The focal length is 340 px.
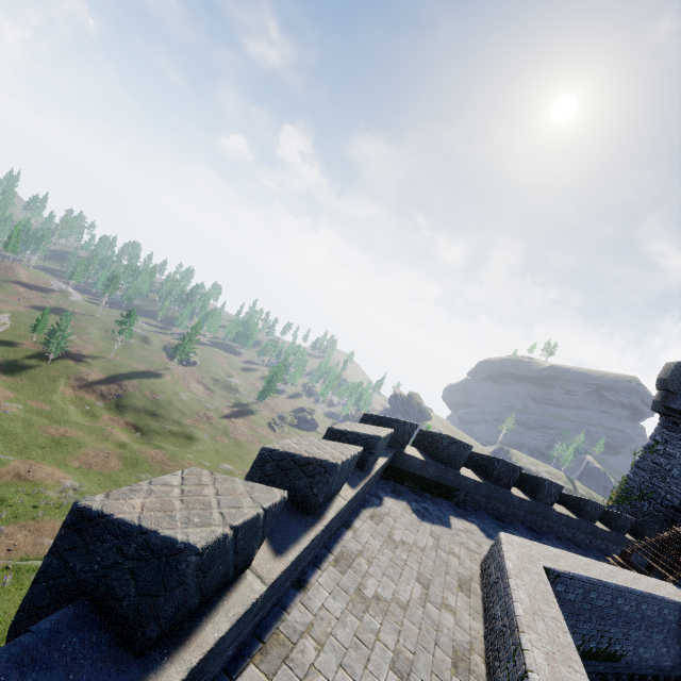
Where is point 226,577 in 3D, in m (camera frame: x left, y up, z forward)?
(1.06, -2.19, 3.14)

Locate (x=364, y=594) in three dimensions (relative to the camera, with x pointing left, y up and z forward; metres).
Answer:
(-0.40, -4.26, 5.71)

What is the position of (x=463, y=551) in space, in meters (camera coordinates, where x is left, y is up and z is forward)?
(-3.24, -5.57, 8.98)

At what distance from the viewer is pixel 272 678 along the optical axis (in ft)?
12.4

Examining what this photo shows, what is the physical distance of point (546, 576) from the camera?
7.49m

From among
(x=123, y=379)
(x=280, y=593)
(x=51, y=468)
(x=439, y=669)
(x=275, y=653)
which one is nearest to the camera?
(x=275, y=653)

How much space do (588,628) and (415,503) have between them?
5607mm

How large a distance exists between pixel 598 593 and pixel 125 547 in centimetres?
1203

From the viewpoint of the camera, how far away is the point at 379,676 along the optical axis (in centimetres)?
443

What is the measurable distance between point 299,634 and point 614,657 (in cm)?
1231

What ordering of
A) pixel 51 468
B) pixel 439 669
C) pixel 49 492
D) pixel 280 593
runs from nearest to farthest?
1. pixel 280 593
2. pixel 439 669
3. pixel 49 492
4. pixel 51 468

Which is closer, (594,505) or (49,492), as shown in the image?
(594,505)

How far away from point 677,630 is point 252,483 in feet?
55.7

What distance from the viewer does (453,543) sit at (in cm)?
918

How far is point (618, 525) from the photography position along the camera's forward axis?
16984mm

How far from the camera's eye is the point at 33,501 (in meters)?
30.2

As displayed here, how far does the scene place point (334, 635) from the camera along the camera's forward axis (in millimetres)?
4676

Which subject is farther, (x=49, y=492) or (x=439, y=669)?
(x=49, y=492)

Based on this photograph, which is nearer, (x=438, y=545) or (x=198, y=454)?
(x=438, y=545)

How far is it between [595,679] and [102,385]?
76.4 meters

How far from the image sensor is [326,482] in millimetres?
5020

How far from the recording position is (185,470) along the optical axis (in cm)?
387

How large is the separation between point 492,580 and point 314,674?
502 cm
